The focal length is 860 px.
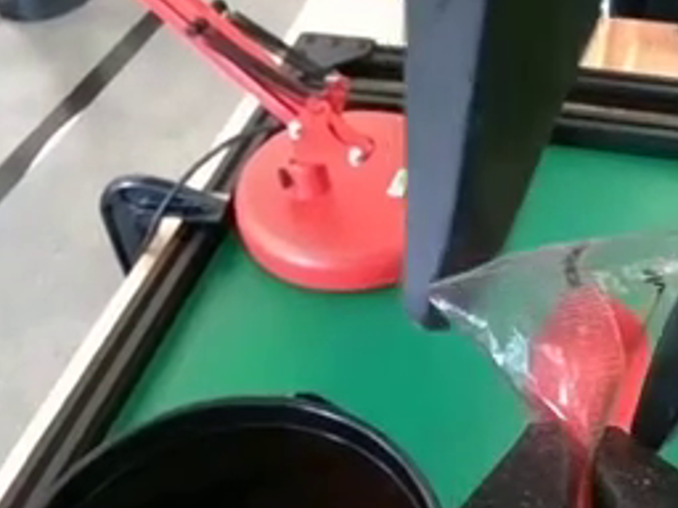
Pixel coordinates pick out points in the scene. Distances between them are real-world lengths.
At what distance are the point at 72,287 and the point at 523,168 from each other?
1.743 m

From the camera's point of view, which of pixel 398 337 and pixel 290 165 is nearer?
pixel 398 337

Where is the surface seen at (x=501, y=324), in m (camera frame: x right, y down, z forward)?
(0.020, 0.009, 0.104)

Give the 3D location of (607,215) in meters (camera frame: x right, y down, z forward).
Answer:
(0.173, -0.025, 0.534)

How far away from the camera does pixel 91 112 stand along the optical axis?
221.1cm

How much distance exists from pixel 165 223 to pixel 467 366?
0.695 feet

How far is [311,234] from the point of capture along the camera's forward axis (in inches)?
20.39

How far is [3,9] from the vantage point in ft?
8.458

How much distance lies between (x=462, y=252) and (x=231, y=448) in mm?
243

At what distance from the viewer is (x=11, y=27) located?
2.532 meters

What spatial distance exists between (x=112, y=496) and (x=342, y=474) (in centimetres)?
8.2

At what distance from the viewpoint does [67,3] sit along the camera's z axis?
257.0 centimetres

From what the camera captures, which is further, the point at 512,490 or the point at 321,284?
the point at 321,284

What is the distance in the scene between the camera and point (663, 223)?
532mm

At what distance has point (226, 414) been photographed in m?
0.325

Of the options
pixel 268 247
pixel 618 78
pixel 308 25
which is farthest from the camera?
pixel 308 25

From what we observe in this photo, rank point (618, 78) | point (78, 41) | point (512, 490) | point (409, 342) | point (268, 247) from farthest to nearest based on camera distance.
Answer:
point (78, 41), point (618, 78), point (268, 247), point (409, 342), point (512, 490)

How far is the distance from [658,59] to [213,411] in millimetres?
491

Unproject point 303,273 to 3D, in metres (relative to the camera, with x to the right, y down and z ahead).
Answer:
(-0.018, 0.012, 0.514)

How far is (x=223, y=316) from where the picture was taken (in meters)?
0.516

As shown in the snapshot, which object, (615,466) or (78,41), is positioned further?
(78,41)

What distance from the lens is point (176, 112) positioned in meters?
2.172

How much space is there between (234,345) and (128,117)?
5.806 feet
